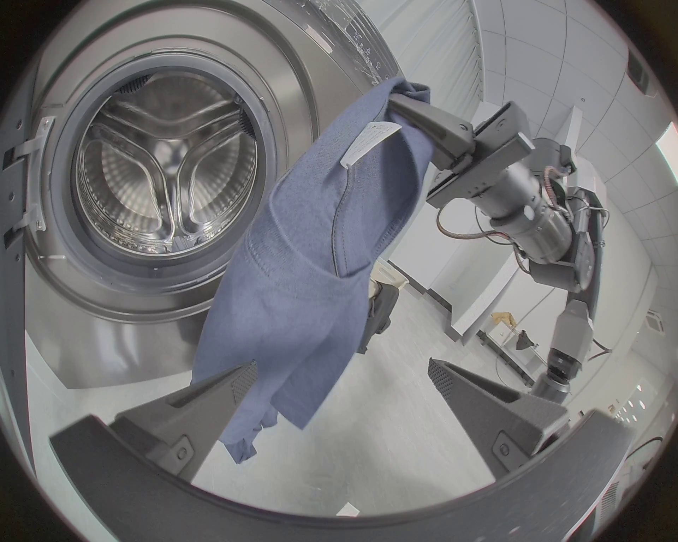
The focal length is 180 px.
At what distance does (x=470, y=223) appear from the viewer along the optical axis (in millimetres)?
2031

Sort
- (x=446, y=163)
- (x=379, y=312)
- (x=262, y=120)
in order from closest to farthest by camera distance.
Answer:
(x=446, y=163) → (x=262, y=120) → (x=379, y=312)

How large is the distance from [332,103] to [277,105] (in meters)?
0.090

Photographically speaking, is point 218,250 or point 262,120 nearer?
point 262,120

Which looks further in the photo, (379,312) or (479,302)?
(479,302)

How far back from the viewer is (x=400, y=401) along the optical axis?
672 millimetres

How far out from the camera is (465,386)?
6.2 cm

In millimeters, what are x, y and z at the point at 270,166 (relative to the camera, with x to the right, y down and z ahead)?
(-104, -159, 248)

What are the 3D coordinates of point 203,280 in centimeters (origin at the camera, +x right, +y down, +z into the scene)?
(-23.9, 1.9, 28.0)

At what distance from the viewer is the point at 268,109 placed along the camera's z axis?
189mm

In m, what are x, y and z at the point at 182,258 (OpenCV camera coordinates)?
(-0.296, -0.022, 0.282)

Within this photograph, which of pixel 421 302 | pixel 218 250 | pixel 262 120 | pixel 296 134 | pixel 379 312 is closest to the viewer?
pixel 262 120

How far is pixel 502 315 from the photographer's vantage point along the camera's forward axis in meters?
1.792

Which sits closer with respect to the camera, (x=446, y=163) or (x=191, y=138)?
(x=446, y=163)

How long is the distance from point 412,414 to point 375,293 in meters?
0.575

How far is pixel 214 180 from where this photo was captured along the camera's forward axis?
43.9 centimetres

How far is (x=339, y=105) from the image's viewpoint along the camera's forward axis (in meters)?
0.237

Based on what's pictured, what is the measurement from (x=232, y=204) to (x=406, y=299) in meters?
1.767

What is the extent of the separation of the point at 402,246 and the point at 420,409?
213.0 centimetres

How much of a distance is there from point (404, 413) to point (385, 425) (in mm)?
136

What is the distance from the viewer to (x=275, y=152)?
0.239 metres

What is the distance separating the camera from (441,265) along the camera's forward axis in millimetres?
2273

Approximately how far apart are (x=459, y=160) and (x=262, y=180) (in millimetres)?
272
